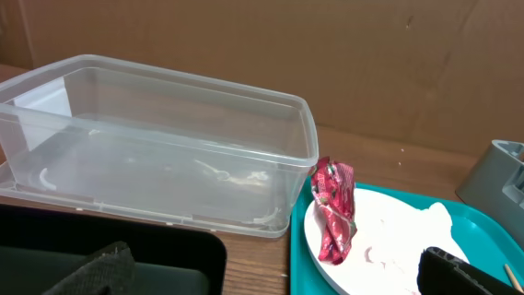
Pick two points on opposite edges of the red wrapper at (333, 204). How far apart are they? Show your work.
Physical size ≈ 12.1 cm
Opposite edges: (332, 161), (336, 263)
Apparent size = sqrt((336 - 332)^2 + (263 - 161)^2) = 102 px
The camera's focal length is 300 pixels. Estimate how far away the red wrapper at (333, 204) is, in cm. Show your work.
Distance = focal length * physical size / apparent size = 300 * 12.1 / 102 = 35.6 cm
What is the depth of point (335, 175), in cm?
36.5
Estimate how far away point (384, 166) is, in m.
0.536
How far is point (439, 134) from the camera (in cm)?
63.9
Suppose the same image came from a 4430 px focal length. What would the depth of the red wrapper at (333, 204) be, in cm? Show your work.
Distance = focal length * physical size / apparent size = 4430 * 12.1 / 102 = 525.5 cm
